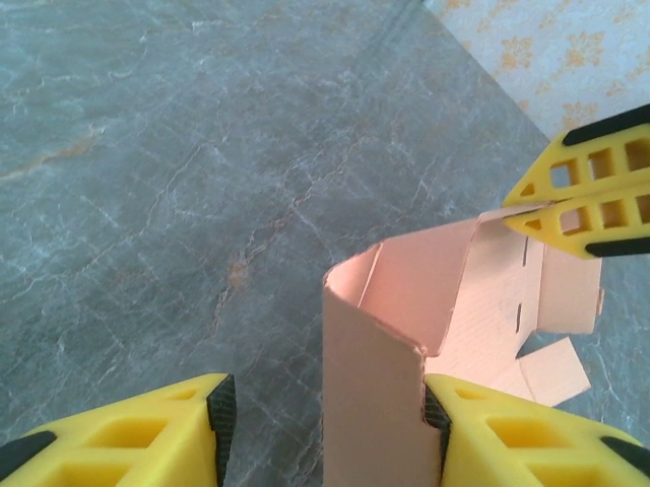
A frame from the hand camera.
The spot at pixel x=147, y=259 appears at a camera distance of 0.183 metres.
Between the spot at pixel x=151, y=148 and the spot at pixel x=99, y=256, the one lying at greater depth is the spot at pixel x=151, y=148.
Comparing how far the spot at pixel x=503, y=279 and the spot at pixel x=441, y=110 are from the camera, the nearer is the spot at pixel x=503, y=279.
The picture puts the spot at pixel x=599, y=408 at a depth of 0.291 metres.
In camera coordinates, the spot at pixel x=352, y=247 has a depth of 0.254 metres.
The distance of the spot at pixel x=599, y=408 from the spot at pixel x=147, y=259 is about 0.325 metres.
